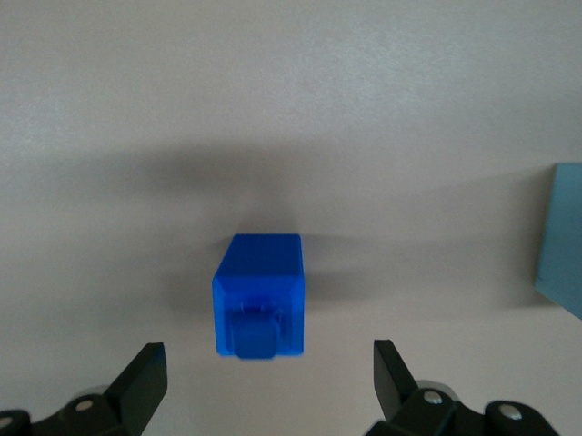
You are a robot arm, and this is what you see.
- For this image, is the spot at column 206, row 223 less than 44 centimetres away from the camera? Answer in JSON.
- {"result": true}
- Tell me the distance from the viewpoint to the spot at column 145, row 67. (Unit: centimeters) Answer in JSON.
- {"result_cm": 20.8}
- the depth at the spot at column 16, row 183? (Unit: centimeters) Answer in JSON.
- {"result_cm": 22.5}
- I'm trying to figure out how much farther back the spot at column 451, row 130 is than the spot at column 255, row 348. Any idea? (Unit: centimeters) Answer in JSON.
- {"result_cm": 4.8}
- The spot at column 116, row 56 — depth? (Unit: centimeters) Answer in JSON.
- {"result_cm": 20.6}
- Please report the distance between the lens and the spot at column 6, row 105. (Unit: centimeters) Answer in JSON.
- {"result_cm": 21.2}
